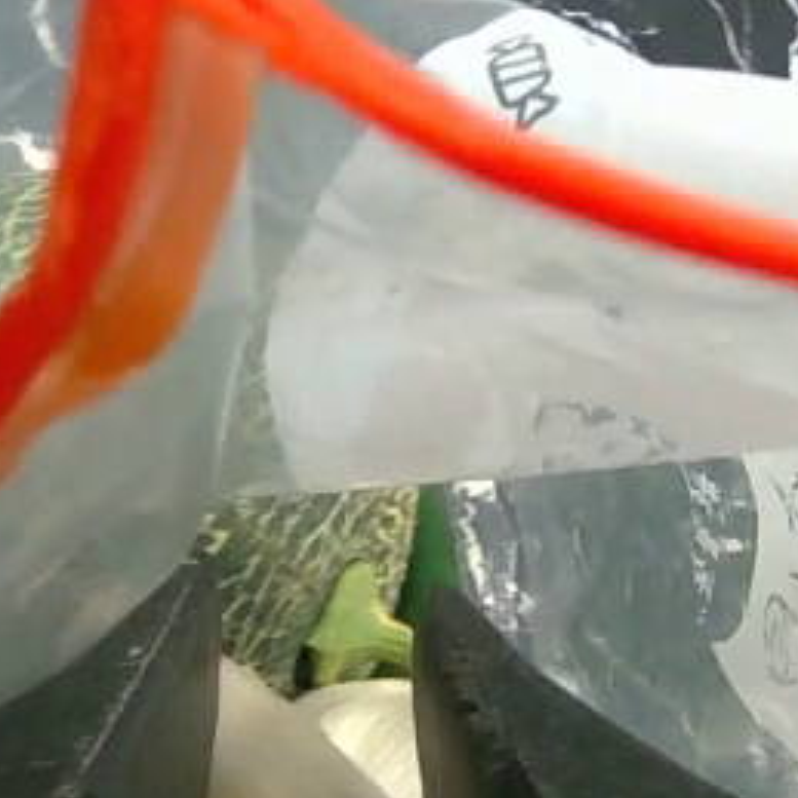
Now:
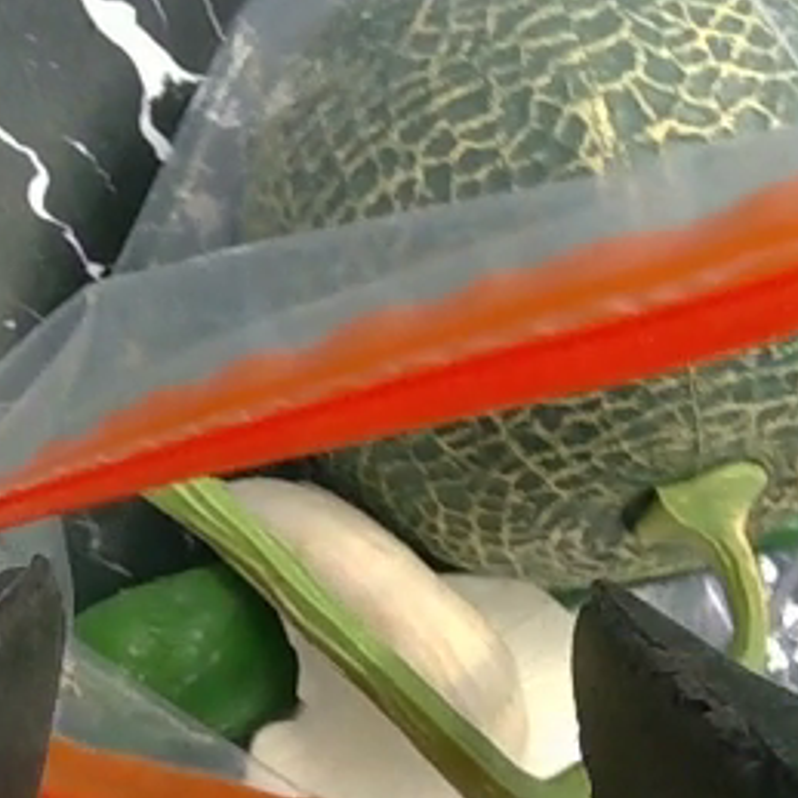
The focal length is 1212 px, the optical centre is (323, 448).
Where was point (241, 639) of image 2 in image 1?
out of view
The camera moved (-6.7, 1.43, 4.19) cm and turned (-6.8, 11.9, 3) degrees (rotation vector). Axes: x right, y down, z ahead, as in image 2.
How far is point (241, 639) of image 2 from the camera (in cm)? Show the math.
Match in image 1: out of view, so can't triangulate
Estimated depth ≈ 19.7 cm
